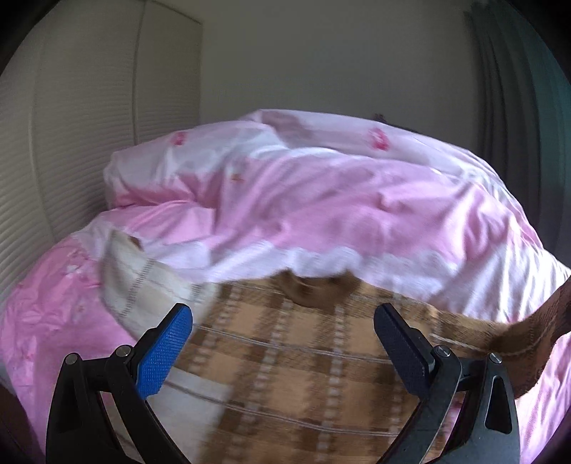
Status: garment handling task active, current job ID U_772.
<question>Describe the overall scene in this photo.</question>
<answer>A checked brown and cream garment is spread out with its sleeves extended on pink and white floral bedding. Two blue and black gripper fingers reach in from the bottom of the view. A plain grey wall and a dark curtain are in the background.</answer>
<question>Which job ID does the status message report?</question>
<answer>The reported job ID is U_772.</answer>
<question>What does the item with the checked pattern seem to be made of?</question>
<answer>Soft fabric.</answer>
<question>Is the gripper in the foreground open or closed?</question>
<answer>It is open.</answer>
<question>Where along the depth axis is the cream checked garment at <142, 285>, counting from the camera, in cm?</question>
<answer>roughly 28.5 centimeters</answer>
